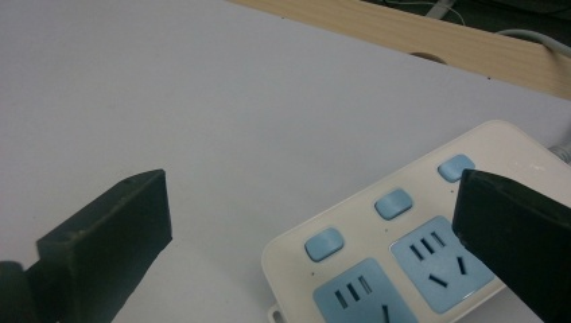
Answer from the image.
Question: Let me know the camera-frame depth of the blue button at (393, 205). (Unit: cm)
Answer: around 15 cm

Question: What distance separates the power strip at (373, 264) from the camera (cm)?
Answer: around 14 cm

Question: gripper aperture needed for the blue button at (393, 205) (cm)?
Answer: around 1 cm

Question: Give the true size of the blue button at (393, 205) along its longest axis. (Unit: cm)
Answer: around 2 cm

